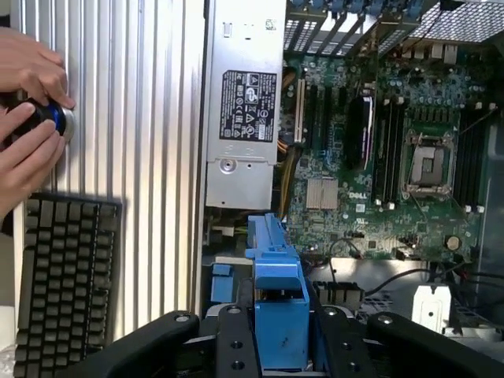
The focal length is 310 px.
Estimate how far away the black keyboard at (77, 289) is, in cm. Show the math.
Real span ≈ 11.6 cm
Endpoints: (22, 284), (108, 292)
Span in pixels = √((108 − 22)² + (292 − 284)²) = 86 px
Distance from the camera = focal length × real span / span in pixels = 310 × 11.6 / 86 = 41.8 cm
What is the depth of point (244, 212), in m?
0.37
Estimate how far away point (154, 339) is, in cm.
8.8
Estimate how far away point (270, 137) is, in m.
0.29
